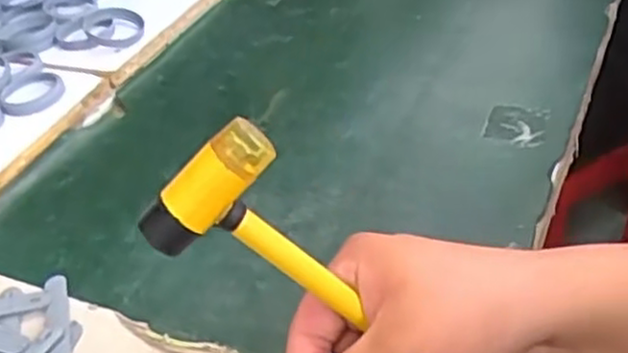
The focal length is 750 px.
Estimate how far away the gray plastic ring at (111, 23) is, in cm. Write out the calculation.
Opposite edges: (82, 27), (144, 27)
Real span ≈ 6.2 cm
Span in the image = 144 - 82 = 62 px
Depth = focal length · real span / span in the image = 750 · 6.2 / 62 = 75.0 cm
